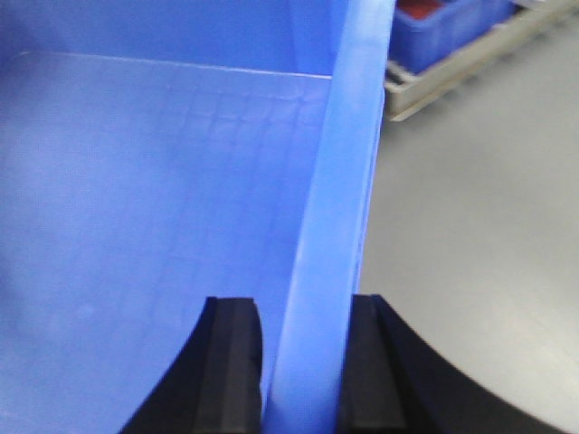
is pixel 57,285 behind pixel 382,311 depth-wise
Yes or no? yes
If you measured straight from pixel 57,285 to pixel 49,381 with a ruler, what would you get (cm)? 6.0 centimetres
Tell me how far into the scene pixel 49,381 sits, measured from the camera. Use cm. 26.1 centimetres
From where the camera stands, is pixel 34,262 or pixel 2,320 closer? pixel 2,320
what depth is pixel 125,118 at
Use cm. 33.5 centimetres
For this image, determine the depth of pixel 227,207. Use cm. 29.4 centimetres
